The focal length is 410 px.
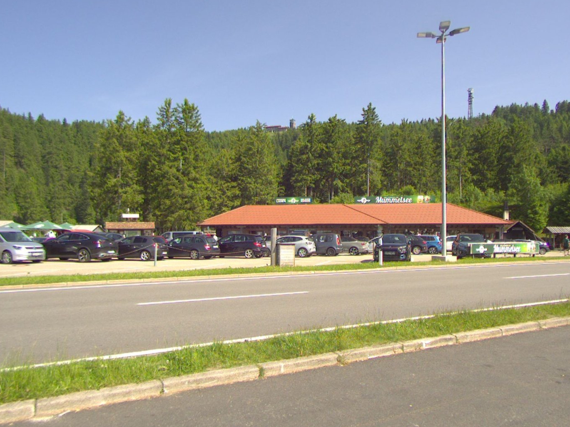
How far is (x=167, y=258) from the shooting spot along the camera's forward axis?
22416mm

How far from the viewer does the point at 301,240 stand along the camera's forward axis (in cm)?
2719

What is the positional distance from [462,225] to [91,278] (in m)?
52.6

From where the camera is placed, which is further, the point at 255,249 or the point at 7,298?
the point at 255,249

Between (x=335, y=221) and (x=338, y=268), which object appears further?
(x=335, y=221)

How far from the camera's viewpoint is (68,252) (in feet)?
69.8

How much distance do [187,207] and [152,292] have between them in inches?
1938

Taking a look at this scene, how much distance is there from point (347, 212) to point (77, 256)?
39.4 m

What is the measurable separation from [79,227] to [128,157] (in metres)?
22.2

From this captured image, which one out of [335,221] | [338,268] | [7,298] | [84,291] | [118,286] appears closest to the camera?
[7,298]

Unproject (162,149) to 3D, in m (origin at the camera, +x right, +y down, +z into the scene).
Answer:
(-17.28, -8.69, 57.38)

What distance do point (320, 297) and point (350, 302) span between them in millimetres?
780

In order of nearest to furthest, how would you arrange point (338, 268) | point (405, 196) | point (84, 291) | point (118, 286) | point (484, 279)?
1. point (84, 291)
2. point (118, 286)
3. point (484, 279)
4. point (338, 268)
5. point (405, 196)

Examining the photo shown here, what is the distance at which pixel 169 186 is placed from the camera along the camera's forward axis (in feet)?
188

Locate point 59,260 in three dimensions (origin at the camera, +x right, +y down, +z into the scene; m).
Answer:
(-11.32, 2.28, 20.06)

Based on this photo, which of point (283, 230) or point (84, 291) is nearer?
point (84, 291)

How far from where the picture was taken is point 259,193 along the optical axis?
76451 millimetres

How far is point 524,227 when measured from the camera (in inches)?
2106

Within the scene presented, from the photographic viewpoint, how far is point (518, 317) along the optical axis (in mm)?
6632

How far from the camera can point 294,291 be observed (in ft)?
31.4

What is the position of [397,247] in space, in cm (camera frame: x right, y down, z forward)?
(545, 161, 2017)

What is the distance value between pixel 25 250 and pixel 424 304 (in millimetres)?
19394

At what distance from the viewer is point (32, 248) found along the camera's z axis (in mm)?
20083
